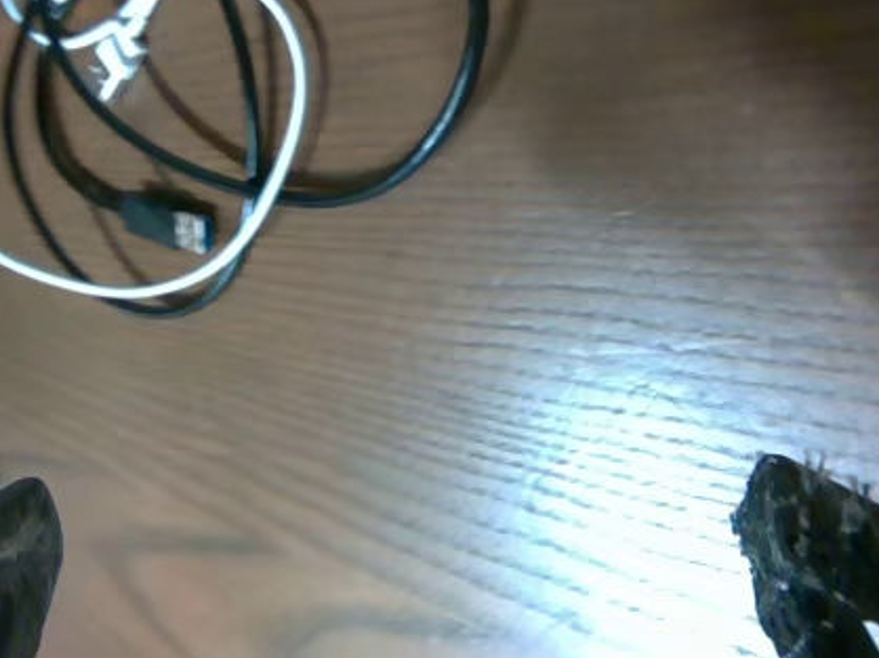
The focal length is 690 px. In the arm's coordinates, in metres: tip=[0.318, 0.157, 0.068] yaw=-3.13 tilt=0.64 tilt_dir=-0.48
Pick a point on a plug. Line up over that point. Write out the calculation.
Plug: pixel (165, 215)
Where the gripper would land: (567, 398)
Offset right in the picture ≈ -0.134 m
Offset up in the picture ≈ 0.041 m
Picture right, in the arm's axes = (cos(yaw), sin(yaw)) = (cos(-3.13), sin(-3.13)) = (-1.000, -0.012)
Picture up, in the arm's axes = (-sin(yaw), cos(yaw)) = (0.012, -1.000)
Move = offset right × picture right + offset up × picture up = -0.134 × (-1.000, -0.012) + 0.041 × (0.012, -1.000) = (0.134, -0.039) m
Target = tip + move = (0.318, 0.157) + (0.134, -0.039) = (0.452, 0.118) m
Distance to move = √(0.134² + (-0.039)²) = 0.140 m
Lined up already (within 0.02 m)? 0.140 ≥ 0.02, so no
